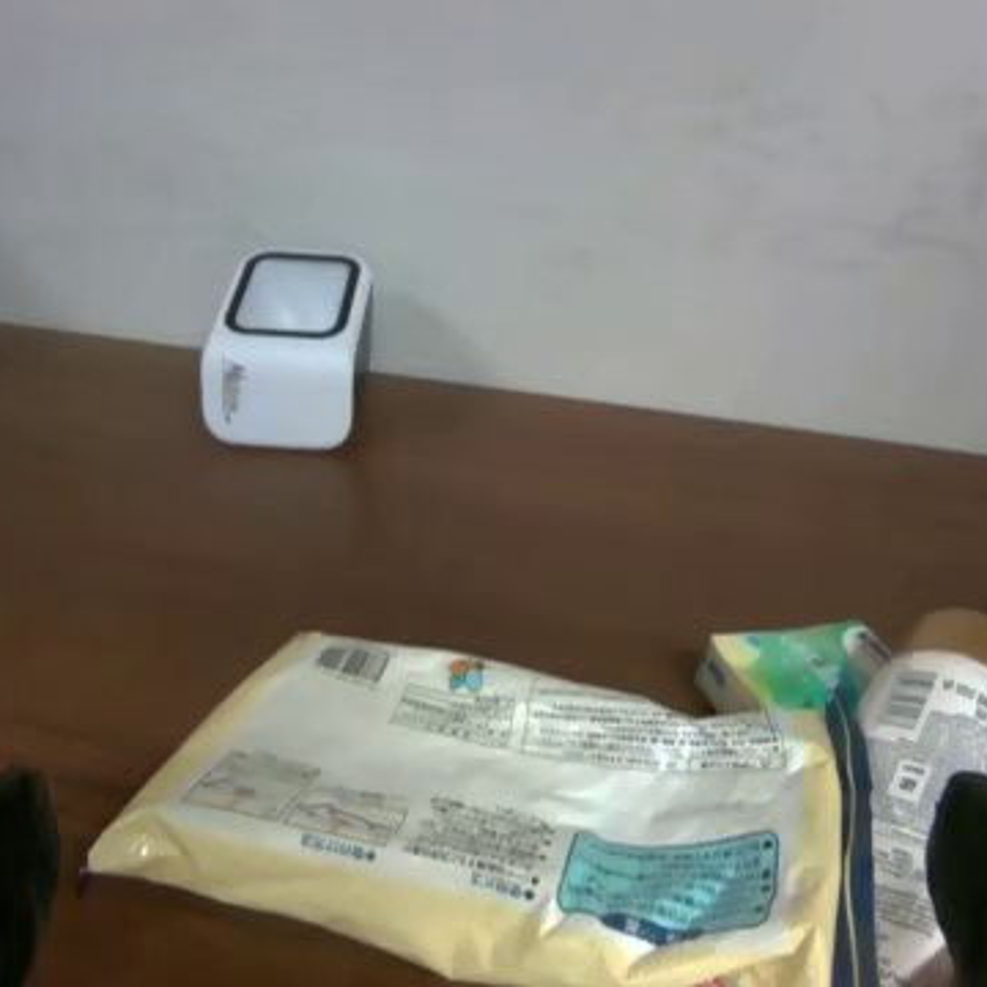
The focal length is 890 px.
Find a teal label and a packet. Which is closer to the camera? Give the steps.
Teal label: pixel (695, 889), depth ≈ 23.4 cm
Packet: pixel (535, 832), depth ≈ 25.9 cm
Depths: 23.4 < 25.9
Closer: teal label
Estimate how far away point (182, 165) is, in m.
0.622
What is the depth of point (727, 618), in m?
0.421
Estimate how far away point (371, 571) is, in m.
0.437
